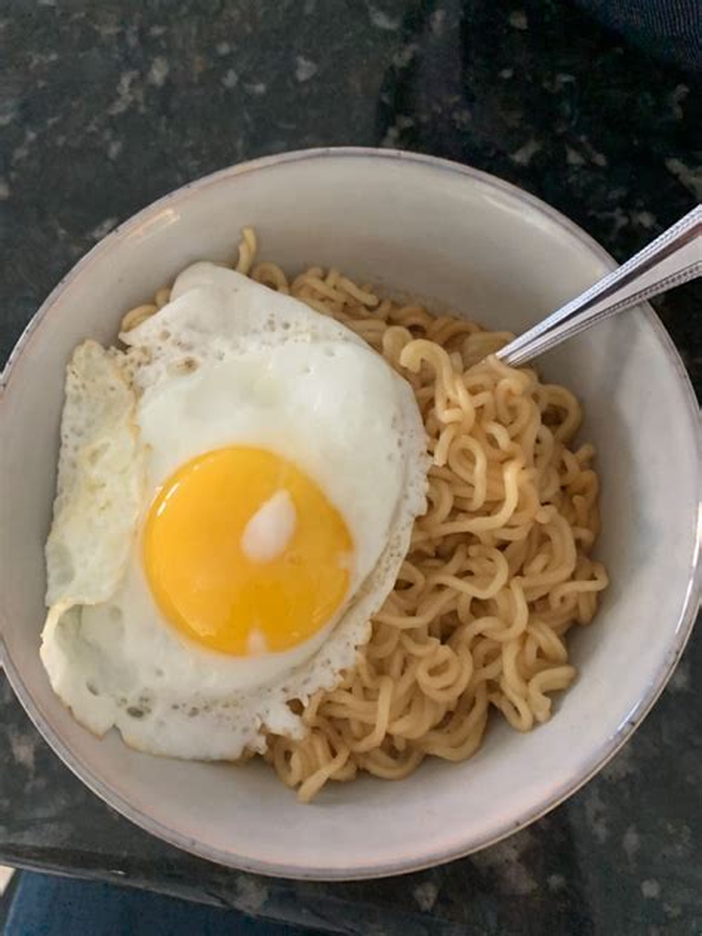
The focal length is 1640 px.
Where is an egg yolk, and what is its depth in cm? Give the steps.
Pixel: (246, 553)
Endpoints: (168, 480), (325, 624)
Span in the image = √((325 - 168)² + (624 - 480)²) = 213 px
Real span ≈ 4.4 cm
Distance from the camera = focal length · real span / span in the image = 1640 · 4.4 / 213 = 33.9 cm
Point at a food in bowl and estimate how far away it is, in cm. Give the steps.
Pixel: (313, 527)
Endpoints: (59, 496), (602, 567)
Span in the image = √((602 - 59)² + (567 - 496)²) = 548 px
Real span ≈ 11.6 cm
Distance from the camera = focal length · real span / span in the image = 1640 · 11.6 / 548 = 34.7 cm
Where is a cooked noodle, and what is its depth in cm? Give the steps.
Pixel: (456, 553)
Endpoints: (452, 757), (456, 322)
Span in the image = √((456 - 452)² + (757 - 322)²) = 435 px
Real span ≈ 9.4 cm
Distance from the camera = focal length · real span / span in the image = 1640 · 9.4 / 435 = 35.4 cm
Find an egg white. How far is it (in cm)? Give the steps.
Pixel: (193, 415)
Endpoints: (144, 748), (299, 304)
Span in the image = √((299 - 144)² + (748 - 304)²) = 470 px
Real span ≈ 9.9 cm
Distance from the camera = focal length · real span / span in the image = 1640 · 9.9 / 470 = 34.5 cm
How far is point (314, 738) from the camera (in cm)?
35.0
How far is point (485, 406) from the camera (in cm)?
35.5
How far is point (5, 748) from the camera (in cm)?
36.7
